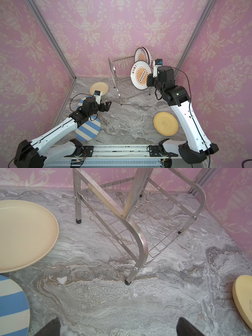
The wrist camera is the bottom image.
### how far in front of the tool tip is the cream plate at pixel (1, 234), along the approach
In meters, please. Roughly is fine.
0.22 m.

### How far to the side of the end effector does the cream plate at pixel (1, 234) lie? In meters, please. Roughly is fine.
Left by 0.28 m.

